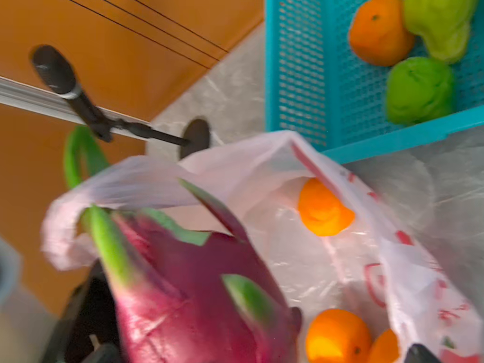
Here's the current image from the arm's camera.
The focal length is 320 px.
- If the magenta dragon fruit at (205, 316) marks the destination, how far should the teal basket at (325, 89) travel left/right, up/down and forward/back as the camera sees it? A rough figure will do.
- left by 118 mm, down by 177 mm and back by 324 mm
- Which vertical direction in the image should the gripper move in to avoid contact with the green fruit at (420, 79)?
- down
- The green fruit at (420, 79) is fixed in place; which horizontal direction should the magenta dragon fruit at (205, 316) be shifted to reach it?
- right
- Which horizontal direction in the frame leads the orange fruit at (382, 42) to the magenta dragon fruit at (205, 316)?
- left
